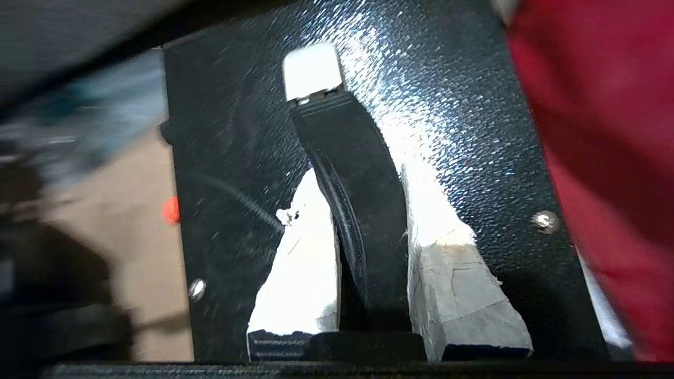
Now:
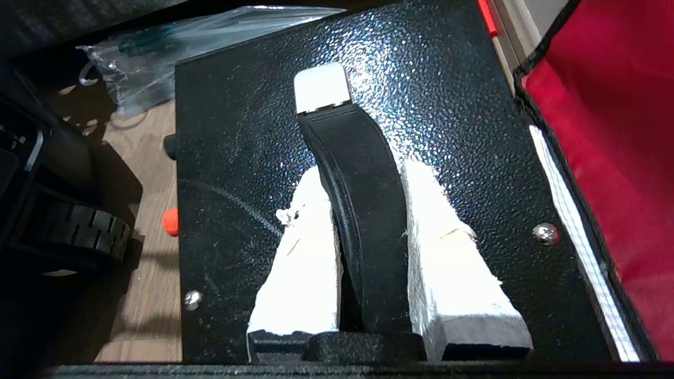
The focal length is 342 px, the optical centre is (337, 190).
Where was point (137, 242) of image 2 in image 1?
[124, 316]
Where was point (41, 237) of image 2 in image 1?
[33, 361]
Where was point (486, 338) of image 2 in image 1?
on the gripper
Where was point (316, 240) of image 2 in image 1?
on the gripper
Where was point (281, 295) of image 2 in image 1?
on the gripper
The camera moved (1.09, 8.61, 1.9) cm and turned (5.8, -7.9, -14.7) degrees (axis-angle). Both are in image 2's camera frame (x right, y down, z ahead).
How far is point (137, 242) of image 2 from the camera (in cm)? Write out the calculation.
Match in image 1: (124, 316)
Lens distortion: small
Without the rotation = (124, 316) rotated by (-5.8, 7.9, 14.7) degrees = (151, 294)
Parallax in y = 294 - 242 = 52 px
Pixels from centre = 294 - 190 = 104 px
Depth = (focal length * move down - pixels from centre * move ahead) / parallax = (342 * 8.61 - 104 * 1.9) / 52 = (2944.62 - 197.6) / 52 = 2747.02 / 52 = 52.8 cm
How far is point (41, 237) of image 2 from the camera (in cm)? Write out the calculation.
Match in image 1: (33, 361)
Lens distortion: small
Without the rotation = (33, 361) rotated by (-5.8, 7.9, 14.7) degrees = (64, 311)
Parallax in y = 311 - 237 = 74 px
Pixels from centre = 311 - 190 = 121 px
Depth = (focal length * move down - pixels from centre * move ahead) / parallax = (342 * 8.61 - 121 * 1.9) / 74 = (2944.62 - 229.9) / 74 = 2714.72 / 74 = 36.7 cm
